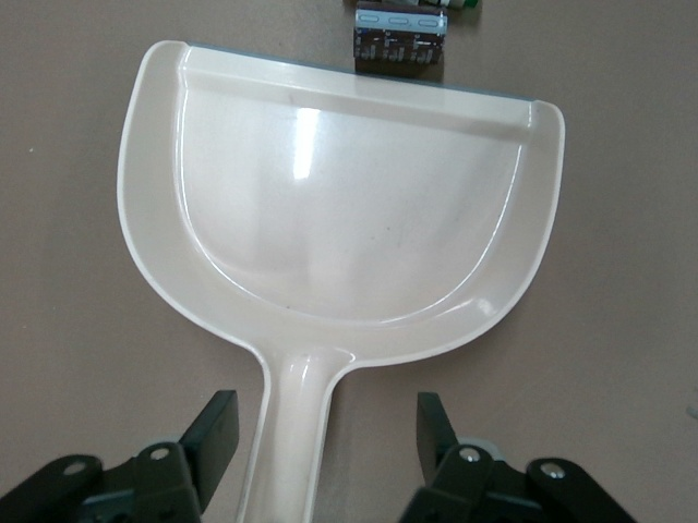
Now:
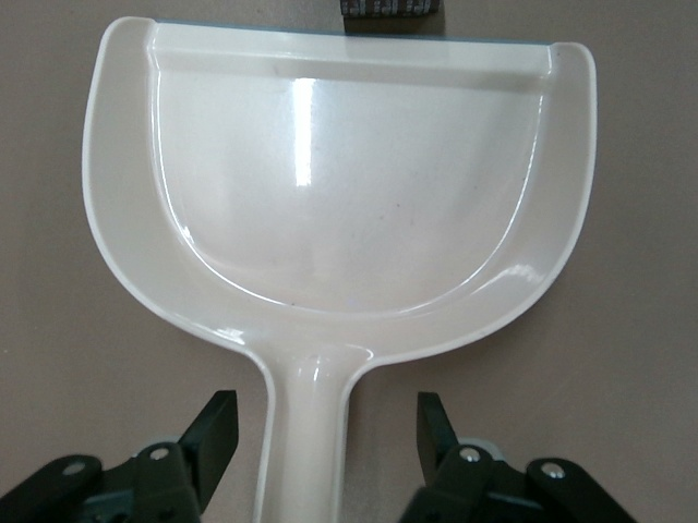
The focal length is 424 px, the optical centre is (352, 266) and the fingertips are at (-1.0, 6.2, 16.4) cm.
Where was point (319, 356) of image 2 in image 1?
[309, 355]
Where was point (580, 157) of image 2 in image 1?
[545, 205]
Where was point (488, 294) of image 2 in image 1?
[457, 313]
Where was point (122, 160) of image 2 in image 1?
[149, 169]
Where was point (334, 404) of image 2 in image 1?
[319, 398]
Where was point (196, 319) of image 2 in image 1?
[205, 314]
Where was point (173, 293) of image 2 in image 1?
[186, 290]
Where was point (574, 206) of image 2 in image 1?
[534, 247]
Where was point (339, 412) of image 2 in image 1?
[323, 406]
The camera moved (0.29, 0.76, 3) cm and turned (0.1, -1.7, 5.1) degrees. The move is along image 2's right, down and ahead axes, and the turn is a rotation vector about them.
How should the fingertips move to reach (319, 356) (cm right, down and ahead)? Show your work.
In image 1: (309, 355)
Lens distortion: small
With the camera's turn undone = (309, 355) rotated by (-0.1, 1.7, -5.1) degrees = (330, 358)
Disparity in x = 330 - 319 = 11 px
Pixels from centre = 330 - 352 = -22 px
Depth = (focal length * move right - pixels from centre * move ahead) / disparity = (424 * 0.29 - (-22) * 3) / 11 = (122.96 - (-66)) / 11 = 188.96 / 11 = 17.2 cm
Right of the camera = (x - centre x) * depth / focal length = (319 - 352) * 17.2 / 424 = -1.3 cm
Down from the camera = (y - centre y) * depth / focal length = (356 - 266) * 17.2 / 424 = 3.7 cm
Offset = (right, down, depth) - fingertips = (-1.3, 3.7, 17.2) - (-1.0, 6.2, 16.4) = (-0.3, -2.5, 0.8) cm
Would closing now pinch that exact spot? no
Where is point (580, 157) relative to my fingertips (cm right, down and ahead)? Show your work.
In image 1: (545, 205)
Lens distortion: small
With the camera's turn undone = (545, 205) rotated by (-0.1, 1.7, -5.1) degrees = (554, 187)
Disparity in y = 187 - 157 = 30 px
Pixels from centre = 187 - 266 = -79 px
Depth = (focal length * move down - pixels from centre * move ahead) / disparity = (424 * 0.76 - (-79) * 3) / 30 = (322.24 - (-237)) / 30 = 559.24 / 30 = 18.6 cm
Right of the camera = (x - centre x) * depth / focal length = (580 - 352) * 18.6 / 424 = 10.0 cm
Down from the camera = (y - centre y) * depth / focal length = (157 - 266) * 18.6 / 424 = -4.8 cm
Offset = (right, down, depth) - fingertips = (10.0, -4.8, 18.6) - (-1.0, 6.2, 16.4) = (11.0, -11.0, 2.2) cm
Would closing now pinch that exact spot? no
